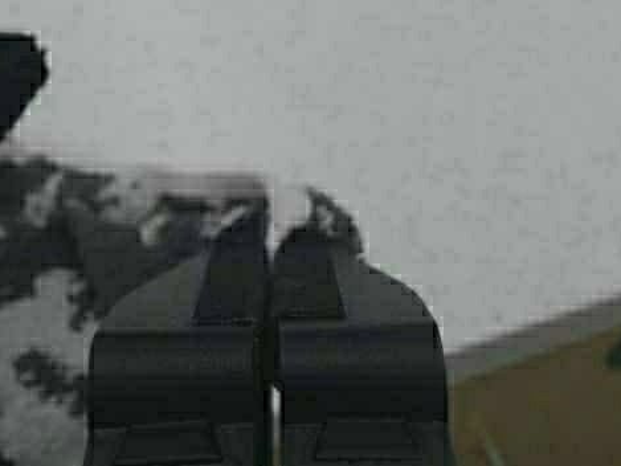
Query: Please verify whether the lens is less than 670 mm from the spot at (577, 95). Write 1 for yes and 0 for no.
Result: 1
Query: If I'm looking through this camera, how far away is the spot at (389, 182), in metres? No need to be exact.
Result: 0.28 m
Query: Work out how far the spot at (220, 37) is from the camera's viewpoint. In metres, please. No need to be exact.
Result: 0.32 m
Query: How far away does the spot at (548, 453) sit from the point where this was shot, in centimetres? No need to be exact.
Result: 56 cm
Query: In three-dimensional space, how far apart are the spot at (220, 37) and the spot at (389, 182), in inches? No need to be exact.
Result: 3 in
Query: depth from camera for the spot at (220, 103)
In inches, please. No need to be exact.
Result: 12 in
